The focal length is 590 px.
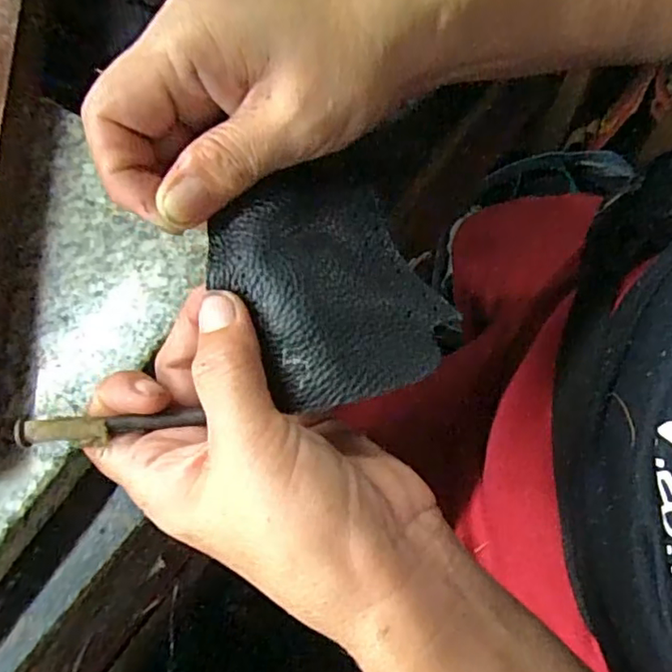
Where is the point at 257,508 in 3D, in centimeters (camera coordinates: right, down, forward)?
(-2.1, 4.8, 16.3)

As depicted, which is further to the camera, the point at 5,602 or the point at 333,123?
the point at 5,602

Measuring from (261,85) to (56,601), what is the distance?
19.6 centimetres

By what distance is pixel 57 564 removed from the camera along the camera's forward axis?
0.749 feet

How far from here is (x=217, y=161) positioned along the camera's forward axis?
19.6 centimetres

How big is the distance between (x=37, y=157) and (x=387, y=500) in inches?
7.99

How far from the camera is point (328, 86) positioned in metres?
0.191

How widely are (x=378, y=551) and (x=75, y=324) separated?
0.487 ft

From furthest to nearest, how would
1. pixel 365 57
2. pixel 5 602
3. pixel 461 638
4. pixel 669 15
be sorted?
pixel 669 15 → pixel 5 602 → pixel 365 57 → pixel 461 638

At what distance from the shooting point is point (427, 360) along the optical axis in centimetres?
19.6

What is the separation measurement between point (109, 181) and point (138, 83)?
0.031 m

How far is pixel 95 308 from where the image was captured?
24.0cm

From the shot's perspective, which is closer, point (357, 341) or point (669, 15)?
point (357, 341)

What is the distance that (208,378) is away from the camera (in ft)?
0.577

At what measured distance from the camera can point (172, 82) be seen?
189 mm

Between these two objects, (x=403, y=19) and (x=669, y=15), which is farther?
(x=669, y=15)

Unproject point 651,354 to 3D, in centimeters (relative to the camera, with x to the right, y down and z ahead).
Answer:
(14.1, 0.8, 24.9)

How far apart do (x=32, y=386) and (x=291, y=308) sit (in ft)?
0.354

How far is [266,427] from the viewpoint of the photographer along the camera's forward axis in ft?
0.556

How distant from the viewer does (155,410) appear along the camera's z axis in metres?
0.200

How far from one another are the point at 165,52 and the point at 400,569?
0.548ft

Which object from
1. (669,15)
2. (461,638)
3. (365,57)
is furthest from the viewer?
(669,15)

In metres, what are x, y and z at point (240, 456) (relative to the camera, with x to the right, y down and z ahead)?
(-0.026, 0.034, 0.166)
